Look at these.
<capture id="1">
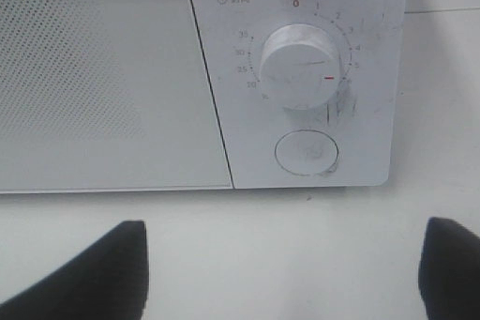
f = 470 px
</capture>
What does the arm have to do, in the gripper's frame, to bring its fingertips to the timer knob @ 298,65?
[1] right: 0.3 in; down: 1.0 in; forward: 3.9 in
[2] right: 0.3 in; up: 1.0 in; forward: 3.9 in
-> [2] right: 0.3 in; up: 1.0 in; forward: 3.9 in
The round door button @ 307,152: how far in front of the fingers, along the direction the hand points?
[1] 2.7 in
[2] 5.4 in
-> [2] 5.4 in
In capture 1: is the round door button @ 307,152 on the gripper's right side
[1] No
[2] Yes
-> [2] Yes
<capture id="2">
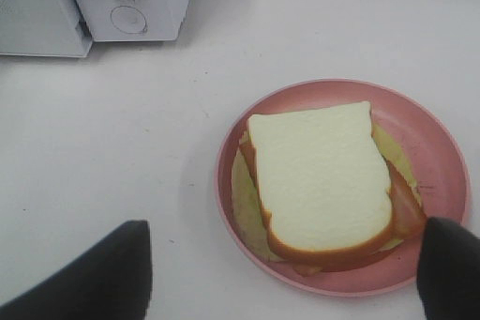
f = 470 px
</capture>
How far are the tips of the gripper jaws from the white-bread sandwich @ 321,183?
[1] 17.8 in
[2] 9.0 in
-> [2] 9.0 in
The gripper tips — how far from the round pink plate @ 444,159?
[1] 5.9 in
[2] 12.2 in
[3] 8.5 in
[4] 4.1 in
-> [2] 12.2 in
